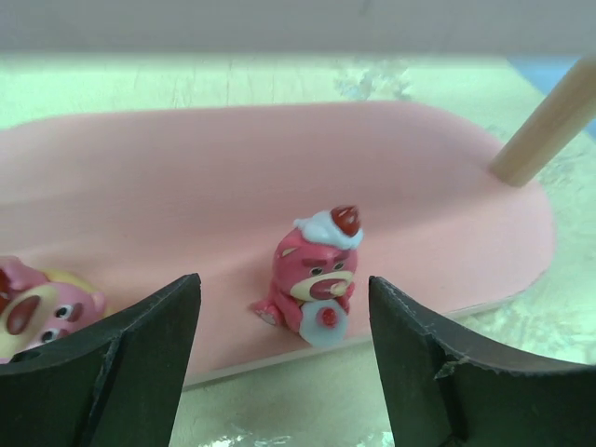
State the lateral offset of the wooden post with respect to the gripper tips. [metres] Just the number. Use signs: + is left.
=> -0.167
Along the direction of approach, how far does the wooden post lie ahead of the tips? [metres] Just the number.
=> 0.113
